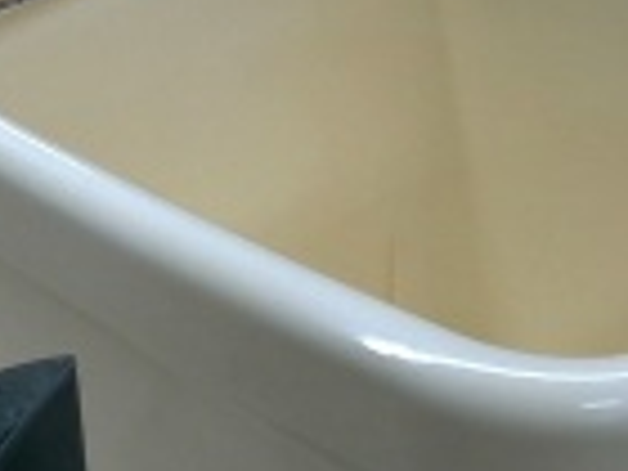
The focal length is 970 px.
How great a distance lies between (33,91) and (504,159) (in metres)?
0.125

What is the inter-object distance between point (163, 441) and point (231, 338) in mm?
68

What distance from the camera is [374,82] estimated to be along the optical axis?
0.263 meters

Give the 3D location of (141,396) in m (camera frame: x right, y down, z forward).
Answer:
(-0.027, 0.026, 0.152)

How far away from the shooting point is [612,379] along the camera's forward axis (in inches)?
3.17

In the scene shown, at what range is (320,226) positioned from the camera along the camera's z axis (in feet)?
0.867

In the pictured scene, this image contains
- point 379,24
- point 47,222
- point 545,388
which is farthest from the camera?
point 379,24

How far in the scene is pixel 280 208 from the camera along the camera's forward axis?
25.6 centimetres

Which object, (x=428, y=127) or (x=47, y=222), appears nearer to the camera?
(x=47, y=222)

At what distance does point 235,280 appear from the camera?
0.094 m

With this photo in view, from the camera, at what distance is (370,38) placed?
0.259m

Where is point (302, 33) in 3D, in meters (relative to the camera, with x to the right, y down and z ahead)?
(-0.002, -0.049, 0.248)

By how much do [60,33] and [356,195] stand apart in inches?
3.72

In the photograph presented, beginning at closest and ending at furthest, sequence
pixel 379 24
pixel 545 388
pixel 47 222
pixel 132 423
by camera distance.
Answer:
pixel 545 388, pixel 47 222, pixel 132 423, pixel 379 24

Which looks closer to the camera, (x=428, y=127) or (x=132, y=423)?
(x=132, y=423)

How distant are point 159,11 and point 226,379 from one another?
13.9cm

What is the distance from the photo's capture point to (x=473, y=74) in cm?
26.1

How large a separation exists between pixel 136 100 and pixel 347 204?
70 millimetres

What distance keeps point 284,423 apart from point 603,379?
32 mm

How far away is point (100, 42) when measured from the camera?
0.213 metres

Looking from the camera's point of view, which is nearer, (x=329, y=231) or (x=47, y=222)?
(x=47, y=222)

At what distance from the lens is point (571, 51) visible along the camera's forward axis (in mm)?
242

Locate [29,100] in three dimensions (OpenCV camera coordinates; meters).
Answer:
(-0.058, -0.027, 0.205)
